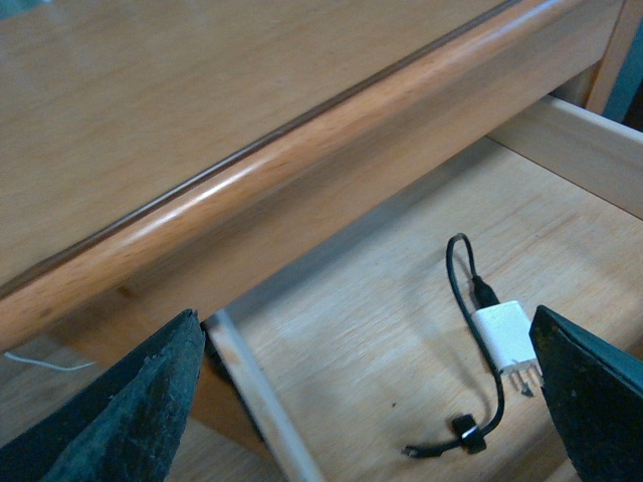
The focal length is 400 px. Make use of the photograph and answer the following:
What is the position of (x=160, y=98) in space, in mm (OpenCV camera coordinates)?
(-90, -83, 223)

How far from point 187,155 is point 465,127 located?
7.35 inches

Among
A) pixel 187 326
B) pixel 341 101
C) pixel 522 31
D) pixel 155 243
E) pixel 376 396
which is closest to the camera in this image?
pixel 187 326

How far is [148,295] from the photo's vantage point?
20.1 centimetres

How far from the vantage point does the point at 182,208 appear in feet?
0.559

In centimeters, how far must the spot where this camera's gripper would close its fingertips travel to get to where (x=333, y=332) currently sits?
24.3

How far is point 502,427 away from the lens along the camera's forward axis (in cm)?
26.9

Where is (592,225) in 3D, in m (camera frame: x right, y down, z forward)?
(0.243, -0.019, 0.356)

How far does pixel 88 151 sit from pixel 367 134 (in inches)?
5.60

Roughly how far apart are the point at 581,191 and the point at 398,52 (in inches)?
10.92

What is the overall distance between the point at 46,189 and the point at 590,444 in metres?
0.226

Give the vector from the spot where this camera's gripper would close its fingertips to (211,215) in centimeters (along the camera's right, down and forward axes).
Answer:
(-5.9, -3.2, 7.5)

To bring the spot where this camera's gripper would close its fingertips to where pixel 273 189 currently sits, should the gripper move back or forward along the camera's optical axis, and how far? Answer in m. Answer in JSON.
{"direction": "forward", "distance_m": 0.087}

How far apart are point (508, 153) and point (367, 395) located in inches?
11.90

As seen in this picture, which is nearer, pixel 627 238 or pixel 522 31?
pixel 522 31

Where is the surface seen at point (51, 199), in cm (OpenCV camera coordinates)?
(-12.5, -2.2, 18.4)

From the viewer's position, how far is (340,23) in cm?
24.3

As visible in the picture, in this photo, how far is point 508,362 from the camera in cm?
27.6

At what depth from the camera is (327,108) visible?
0.193 m

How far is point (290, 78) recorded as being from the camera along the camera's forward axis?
21.2 centimetres

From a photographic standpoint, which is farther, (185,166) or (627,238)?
(627,238)

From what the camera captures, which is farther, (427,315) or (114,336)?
(427,315)

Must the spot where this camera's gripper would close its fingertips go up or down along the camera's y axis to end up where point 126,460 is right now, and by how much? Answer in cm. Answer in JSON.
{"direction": "down", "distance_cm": 1.9}

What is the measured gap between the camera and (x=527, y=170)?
1.354 feet

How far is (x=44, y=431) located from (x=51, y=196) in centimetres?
15.7

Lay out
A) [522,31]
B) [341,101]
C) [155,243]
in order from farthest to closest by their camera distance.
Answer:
[522,31] → [341,101] → [155,243]

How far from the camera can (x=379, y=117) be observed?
200 mm
